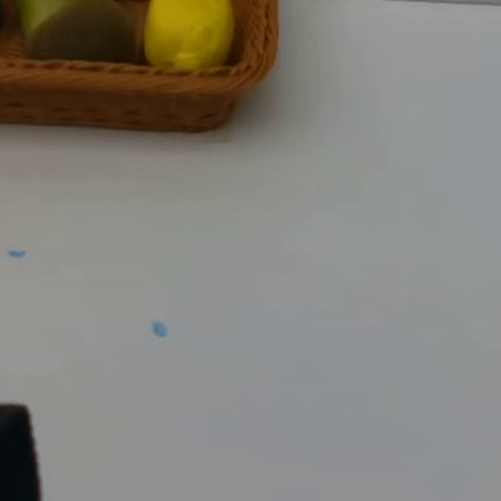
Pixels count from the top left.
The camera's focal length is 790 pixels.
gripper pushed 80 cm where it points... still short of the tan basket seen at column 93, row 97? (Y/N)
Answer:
N.
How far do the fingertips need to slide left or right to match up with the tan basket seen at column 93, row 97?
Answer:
0.141 m left.
